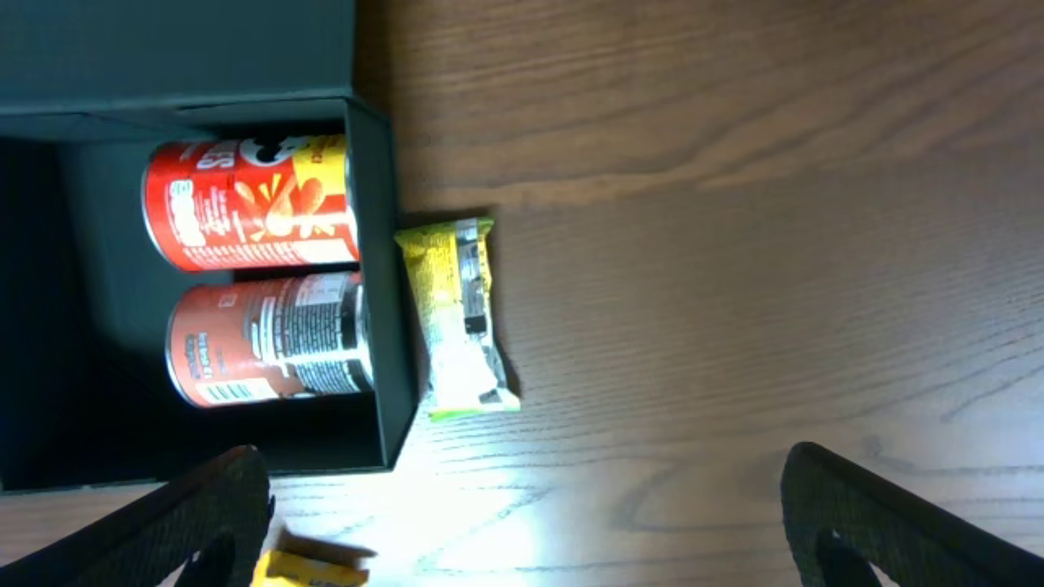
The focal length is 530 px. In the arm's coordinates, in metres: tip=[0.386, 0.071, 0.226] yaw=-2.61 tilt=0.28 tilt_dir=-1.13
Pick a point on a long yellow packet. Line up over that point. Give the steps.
Long yellow packet: at (444, 247)
Where the gripper would land: (509, 291)
Gap right in the picture: about -0.037 m
Gap up in the picture: about 0.028 m
Picture right, in the arm's axes = (cos(yaw), sin(yaw)) = (cos(-2.61), sin(-2.61)) = (-0.862, -0.507)
Picture up, in the arm's axes = (-sin(yaw), cos(yaw)) = (0.507, -0.862)
Move = gap right * picture right + gap up * picture up = -0.037 * (-0.862, -0.507) + 0.028 * (0.507, -0.862) = (0.046, -0.005) m
New position = tip + move = (0.386, 0.071) + (0.046, -0.005) = (0.432, 0.066) m
Distance to move = sqrt(0.046^2 + (-0.005)^2) = 0.046 m
Lined up to begin with (within 0.02 m)? 0.046 >= 0.02, so no
